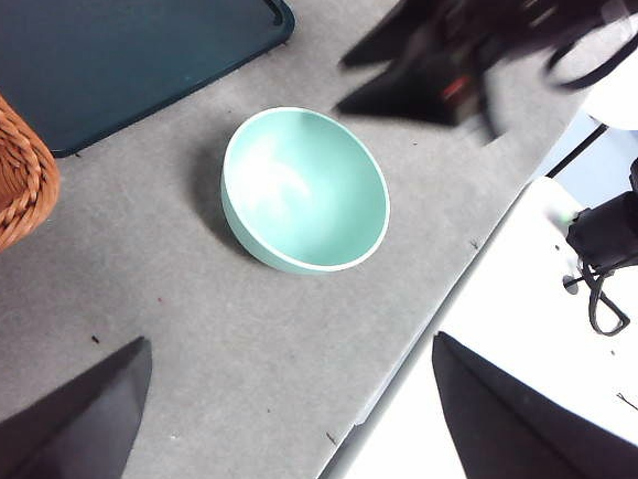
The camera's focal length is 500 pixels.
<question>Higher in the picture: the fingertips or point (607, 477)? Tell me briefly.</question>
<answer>In the picture, the fingertips appear higher than point (607, 477).</answer>
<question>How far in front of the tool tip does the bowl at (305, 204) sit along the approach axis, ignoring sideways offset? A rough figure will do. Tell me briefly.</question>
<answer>About 262 mm.</answer>
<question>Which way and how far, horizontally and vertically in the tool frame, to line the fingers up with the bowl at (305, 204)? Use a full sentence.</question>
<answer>The gripper should go 8 mm to the right and 47 mm down.</answer>
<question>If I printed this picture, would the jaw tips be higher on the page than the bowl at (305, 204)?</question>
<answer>No.</answer>
